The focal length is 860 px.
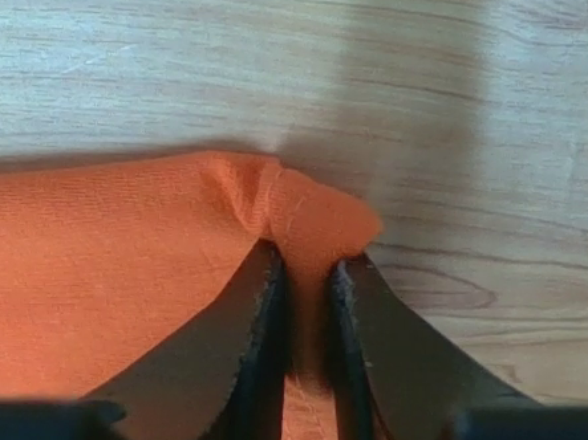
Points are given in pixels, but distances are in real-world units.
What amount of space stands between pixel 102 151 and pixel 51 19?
2.4 cm

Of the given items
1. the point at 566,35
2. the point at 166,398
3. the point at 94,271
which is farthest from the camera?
the point at 94,271

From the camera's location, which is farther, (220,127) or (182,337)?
(220,127)

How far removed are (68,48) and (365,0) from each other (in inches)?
1.90

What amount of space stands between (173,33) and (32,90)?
0.087ft

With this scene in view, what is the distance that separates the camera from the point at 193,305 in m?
0.157

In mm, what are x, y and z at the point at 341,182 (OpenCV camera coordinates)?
(8, -7, 146)

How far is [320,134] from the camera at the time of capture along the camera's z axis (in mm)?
141

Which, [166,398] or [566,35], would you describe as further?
[566,35]

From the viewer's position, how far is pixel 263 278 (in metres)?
0.117

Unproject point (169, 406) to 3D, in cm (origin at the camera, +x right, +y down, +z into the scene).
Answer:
(-1.1, 1.6, 7.6)

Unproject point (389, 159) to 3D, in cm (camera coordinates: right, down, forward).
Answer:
(1.6, -1.0, 14.3)

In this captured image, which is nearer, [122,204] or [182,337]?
[182,337]

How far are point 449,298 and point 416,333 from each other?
63 mm

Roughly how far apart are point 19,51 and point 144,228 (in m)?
0.036

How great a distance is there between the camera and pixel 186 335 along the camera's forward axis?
0.097m

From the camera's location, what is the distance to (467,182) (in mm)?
144

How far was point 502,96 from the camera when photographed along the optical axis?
0.444ft

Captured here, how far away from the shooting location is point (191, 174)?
0.144 m

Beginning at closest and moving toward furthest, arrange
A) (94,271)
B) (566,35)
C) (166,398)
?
(166,398) → (566,35) → (94,271)

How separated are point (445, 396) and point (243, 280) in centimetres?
4.2

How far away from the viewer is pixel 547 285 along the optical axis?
155 mm

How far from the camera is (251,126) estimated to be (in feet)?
0.464
